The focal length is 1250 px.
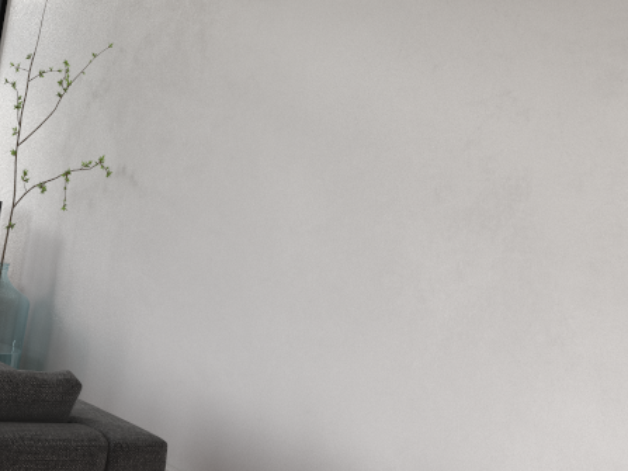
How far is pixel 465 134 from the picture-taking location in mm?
4099

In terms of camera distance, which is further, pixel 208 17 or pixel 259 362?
pixel 208 17

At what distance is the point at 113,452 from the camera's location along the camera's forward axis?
3468 mm

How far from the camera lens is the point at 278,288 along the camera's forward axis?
4685mm

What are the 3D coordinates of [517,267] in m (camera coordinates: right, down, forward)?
(0.62, 0.10, 3.90)

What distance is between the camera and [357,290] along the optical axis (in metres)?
4.39

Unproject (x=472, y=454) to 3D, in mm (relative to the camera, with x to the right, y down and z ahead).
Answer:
(482, 670, 3962)

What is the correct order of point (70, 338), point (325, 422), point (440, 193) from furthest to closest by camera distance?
1. point (70, 338)
2. point (325, 422)
3. point (440, 193)

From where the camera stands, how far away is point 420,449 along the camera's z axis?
4114 mm

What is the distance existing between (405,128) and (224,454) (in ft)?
4.81

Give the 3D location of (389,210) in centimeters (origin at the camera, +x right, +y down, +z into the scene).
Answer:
(26, -9, 431)

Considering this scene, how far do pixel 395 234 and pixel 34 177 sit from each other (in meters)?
2.47

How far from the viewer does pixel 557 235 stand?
3808 millimetres

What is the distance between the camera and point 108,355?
5.46m

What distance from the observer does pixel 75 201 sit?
579 centimetres

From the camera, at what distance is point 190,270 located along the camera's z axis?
509cm

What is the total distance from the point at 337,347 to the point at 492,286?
70cm

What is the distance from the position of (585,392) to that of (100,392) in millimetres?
2477

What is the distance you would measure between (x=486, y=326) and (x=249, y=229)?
1.21 metres

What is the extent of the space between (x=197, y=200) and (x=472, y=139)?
1434 mm

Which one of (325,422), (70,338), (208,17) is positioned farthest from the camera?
(70,338)

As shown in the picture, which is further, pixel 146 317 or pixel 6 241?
pixel 6 241

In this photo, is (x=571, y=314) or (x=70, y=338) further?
(x=70, y=338)
